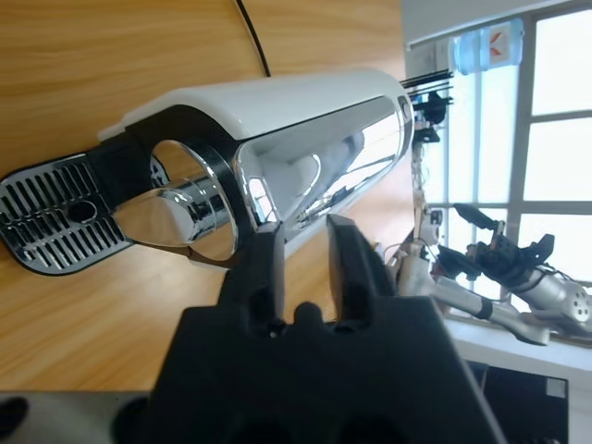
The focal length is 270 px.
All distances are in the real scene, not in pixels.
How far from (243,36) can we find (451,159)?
2364 mm

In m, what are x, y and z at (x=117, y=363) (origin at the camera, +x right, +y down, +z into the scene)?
(-0.183, 0.122, 0.270)

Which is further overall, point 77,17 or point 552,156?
point 552,156

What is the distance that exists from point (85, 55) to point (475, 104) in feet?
8.12

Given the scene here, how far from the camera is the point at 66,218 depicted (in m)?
0.21

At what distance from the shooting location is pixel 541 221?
207.3 centimetres

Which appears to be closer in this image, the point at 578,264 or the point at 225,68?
the point at 225,68

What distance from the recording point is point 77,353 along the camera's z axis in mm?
243

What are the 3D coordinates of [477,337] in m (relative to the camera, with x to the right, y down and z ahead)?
(1.409, 0.779, 2.193)

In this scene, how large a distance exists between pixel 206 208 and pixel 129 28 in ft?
0.80

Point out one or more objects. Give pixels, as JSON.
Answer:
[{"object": "blue water bottle", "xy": [486, 47]}]

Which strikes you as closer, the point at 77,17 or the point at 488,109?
the point at 77,17

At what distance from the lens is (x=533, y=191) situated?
2.03 metres

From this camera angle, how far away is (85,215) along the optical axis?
21.8cm

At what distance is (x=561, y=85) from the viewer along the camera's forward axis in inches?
67.13

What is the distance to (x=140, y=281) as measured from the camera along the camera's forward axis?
281mm

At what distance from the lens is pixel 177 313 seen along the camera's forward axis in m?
0.32

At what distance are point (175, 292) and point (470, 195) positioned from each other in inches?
101.18
